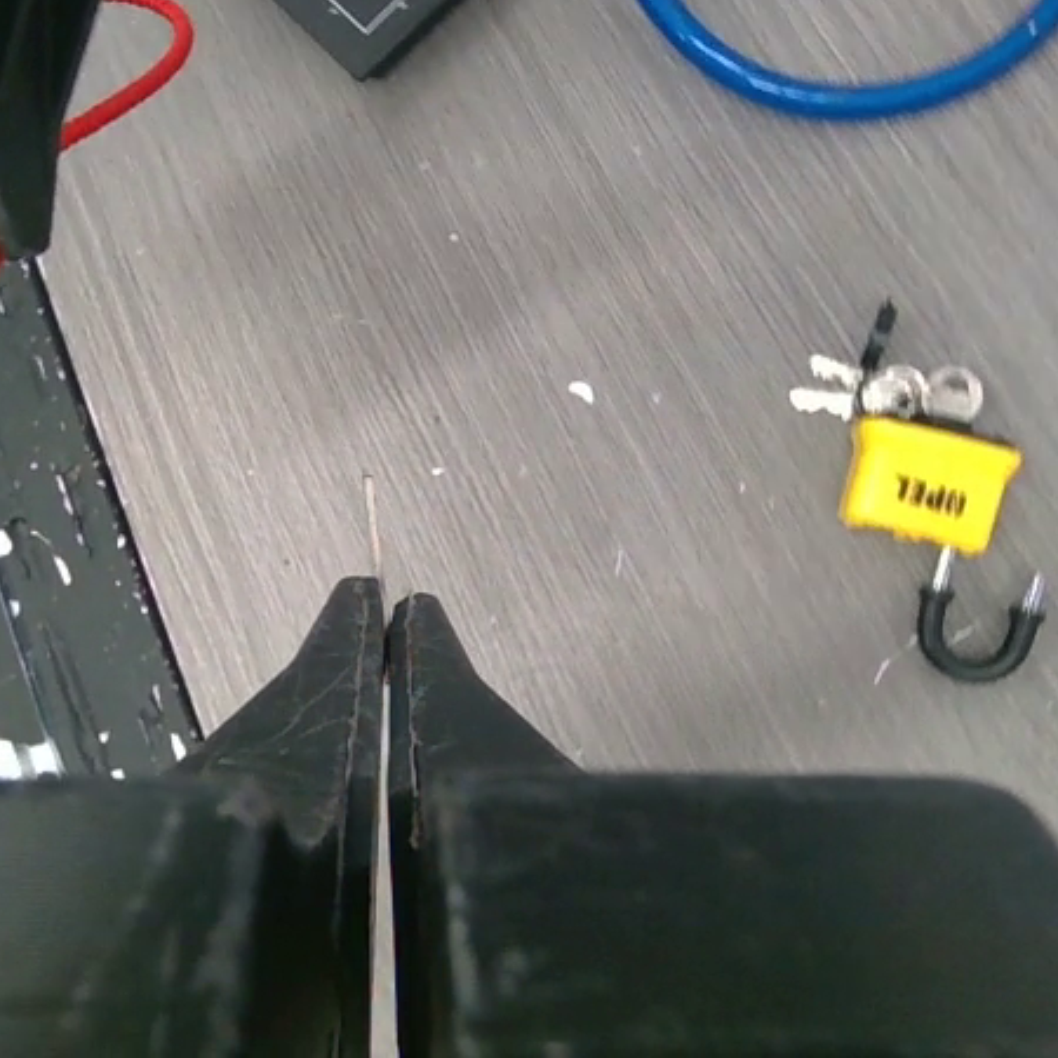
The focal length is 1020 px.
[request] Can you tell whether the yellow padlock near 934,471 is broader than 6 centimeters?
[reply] No.
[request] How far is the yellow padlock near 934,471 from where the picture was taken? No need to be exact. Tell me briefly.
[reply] Somewhere near 32 centimeters.
